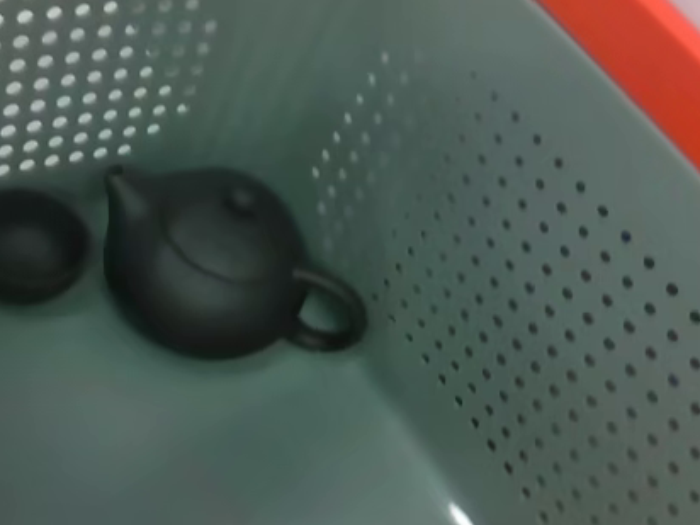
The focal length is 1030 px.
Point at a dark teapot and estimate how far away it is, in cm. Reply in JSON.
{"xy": [209, 270], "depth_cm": 37.5}
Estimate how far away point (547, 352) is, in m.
0.343
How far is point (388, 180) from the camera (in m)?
0.382
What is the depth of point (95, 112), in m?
0.367
